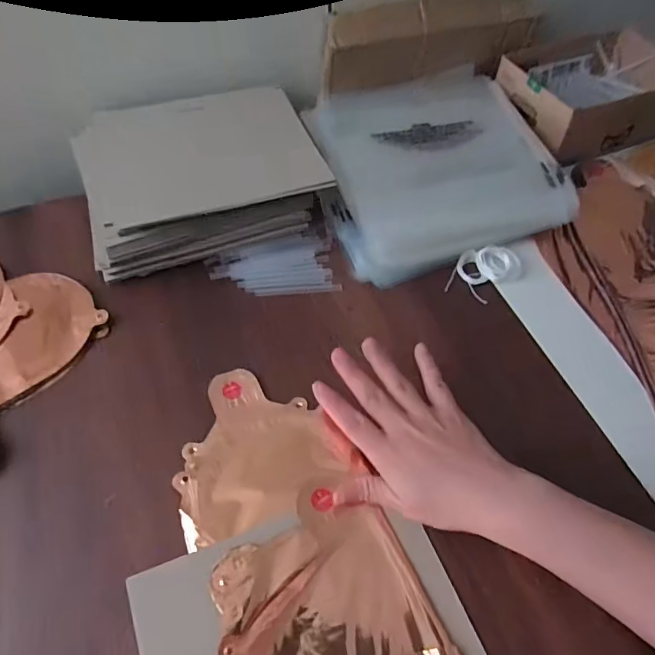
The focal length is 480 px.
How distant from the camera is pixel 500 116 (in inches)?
20.83

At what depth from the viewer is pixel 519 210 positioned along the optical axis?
0.47m

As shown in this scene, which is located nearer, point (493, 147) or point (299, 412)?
point (299, 412)

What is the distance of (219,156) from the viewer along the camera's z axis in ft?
1.73

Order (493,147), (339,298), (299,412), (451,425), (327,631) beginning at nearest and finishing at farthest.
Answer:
1. (327,631)
2. (451,425)
3. (299,412)
4. (339,298)
5. (493,147)

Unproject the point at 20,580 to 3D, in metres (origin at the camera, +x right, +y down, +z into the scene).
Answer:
(-0.196, 0.161, 0.303)

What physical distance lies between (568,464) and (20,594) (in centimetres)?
38.7

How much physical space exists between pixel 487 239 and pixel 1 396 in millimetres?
439

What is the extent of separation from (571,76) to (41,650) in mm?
764

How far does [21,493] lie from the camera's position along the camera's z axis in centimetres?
33.5

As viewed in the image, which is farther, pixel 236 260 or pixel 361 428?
pixel 236 260

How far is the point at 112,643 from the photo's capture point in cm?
28.5

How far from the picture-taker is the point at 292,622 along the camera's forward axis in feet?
0.96

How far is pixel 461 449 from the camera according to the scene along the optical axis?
1.026ft

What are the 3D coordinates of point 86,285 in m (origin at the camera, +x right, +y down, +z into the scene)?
(-0.220, -0.038, 0.446)

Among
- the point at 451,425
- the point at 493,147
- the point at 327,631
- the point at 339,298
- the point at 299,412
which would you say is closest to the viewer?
the point at 327,631

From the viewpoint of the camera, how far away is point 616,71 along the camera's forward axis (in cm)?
59.0

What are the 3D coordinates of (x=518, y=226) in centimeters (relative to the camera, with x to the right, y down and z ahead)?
(18.5, -9.7, 46.8)

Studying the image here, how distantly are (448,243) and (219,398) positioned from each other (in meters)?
0.26

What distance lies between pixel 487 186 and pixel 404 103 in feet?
0.45

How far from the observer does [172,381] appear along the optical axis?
0.38 m

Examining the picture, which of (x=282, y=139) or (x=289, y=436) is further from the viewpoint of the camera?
(x=282, y=139)

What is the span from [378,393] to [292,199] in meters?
0.23
